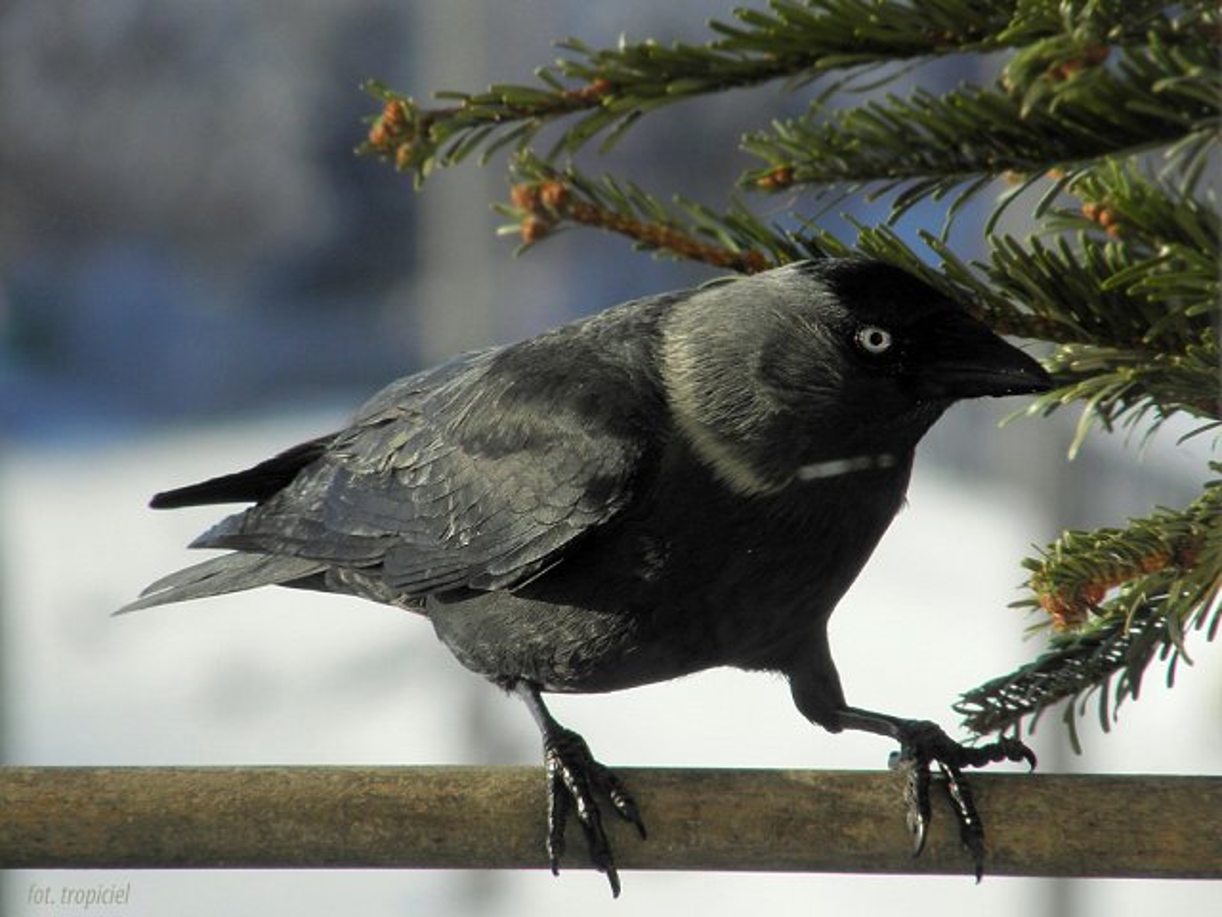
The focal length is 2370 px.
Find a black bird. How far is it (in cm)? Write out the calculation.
Location: (636, 503)
Edges: (125, 610), (1049, 381)
Size in pixels = √((1049 - 125)² + (610 - 381)²) = 952 px
True size ≈ 30.0 cm
Depth = focal length · true size / size in pixels = 2370 · 30.0 / 952 = 74.7 cm
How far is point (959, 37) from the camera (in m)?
0.570
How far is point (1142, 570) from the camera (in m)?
0.588
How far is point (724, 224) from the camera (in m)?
0.645
